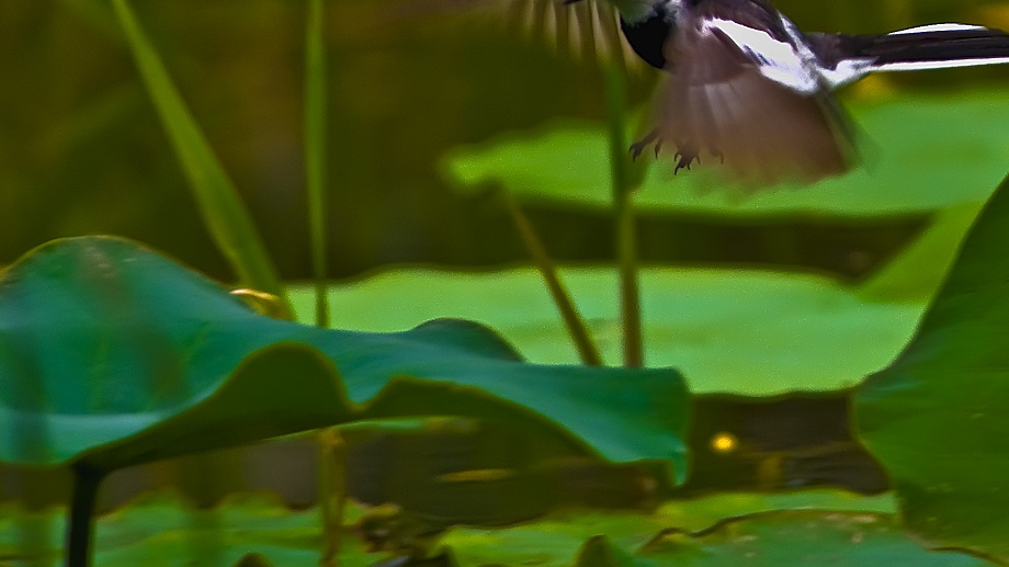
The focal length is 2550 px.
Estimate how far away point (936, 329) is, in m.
0.80
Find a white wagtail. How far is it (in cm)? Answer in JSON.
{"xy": [727, 55], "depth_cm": 83.8}
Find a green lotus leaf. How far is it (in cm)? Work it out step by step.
Location: (683, 314)
Edge pixels: (295, 308), (919, 314)
Span in the image = sqrt((919 - 295)^2 + (314 - 308)^2) = 624 px
True span: about 27.5 cm
Distance = focal length * true span / span in the image = 2550 * 27.5 / 624 = 112.4 cm
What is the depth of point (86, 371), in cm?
78.0
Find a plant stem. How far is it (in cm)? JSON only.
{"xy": [315, 105], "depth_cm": 97.7}
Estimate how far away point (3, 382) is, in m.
0.76
